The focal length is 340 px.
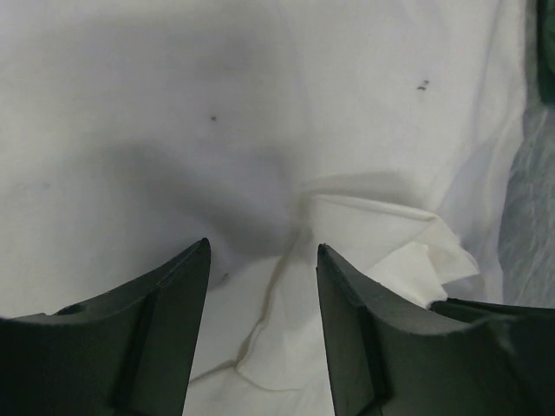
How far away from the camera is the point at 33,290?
123mm

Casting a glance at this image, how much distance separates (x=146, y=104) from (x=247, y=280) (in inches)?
3.71

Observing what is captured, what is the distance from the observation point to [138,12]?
0.391 ft

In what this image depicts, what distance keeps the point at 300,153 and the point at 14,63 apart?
0.116 m

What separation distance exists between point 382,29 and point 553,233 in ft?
1.138

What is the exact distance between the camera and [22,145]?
4.38 inches

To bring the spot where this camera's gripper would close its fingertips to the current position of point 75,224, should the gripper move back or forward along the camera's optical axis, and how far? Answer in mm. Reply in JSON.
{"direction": "back", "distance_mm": 24}

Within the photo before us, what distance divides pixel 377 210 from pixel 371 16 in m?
0.103

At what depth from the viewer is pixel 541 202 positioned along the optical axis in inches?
13.42

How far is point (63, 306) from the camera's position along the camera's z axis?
0.426ft

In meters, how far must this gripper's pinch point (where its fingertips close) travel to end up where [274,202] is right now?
0.030

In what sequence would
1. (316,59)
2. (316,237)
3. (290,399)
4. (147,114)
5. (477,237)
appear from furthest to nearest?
(477,237) → (290,399) → (316,237) → (316,59) → (147,114)

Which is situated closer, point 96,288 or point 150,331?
point 150,331

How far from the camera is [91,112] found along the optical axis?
4.69 inches

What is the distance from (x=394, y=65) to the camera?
0.190 metres

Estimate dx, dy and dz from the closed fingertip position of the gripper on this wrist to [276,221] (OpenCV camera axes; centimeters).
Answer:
(0.6, -1.2, 2.4)

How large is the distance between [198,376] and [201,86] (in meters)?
0.139

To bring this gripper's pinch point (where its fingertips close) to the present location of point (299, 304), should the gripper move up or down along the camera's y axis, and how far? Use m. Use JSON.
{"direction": "down", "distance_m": 0.037}

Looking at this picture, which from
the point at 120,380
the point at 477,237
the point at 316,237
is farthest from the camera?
the point at 477,237

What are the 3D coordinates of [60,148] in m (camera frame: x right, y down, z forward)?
(-0.075, -0.021, 0.117)

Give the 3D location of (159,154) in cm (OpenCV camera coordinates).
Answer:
(-4.6, -2.2, 13.5)

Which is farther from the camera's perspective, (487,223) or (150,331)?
(487,223)

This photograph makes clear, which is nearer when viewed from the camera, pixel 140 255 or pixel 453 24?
pixel 140 255

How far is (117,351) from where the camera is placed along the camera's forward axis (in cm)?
6.6

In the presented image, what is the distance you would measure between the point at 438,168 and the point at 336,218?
95 mm

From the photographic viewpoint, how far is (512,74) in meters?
0.255

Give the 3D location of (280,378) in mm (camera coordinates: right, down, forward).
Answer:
(3, 101, 203)
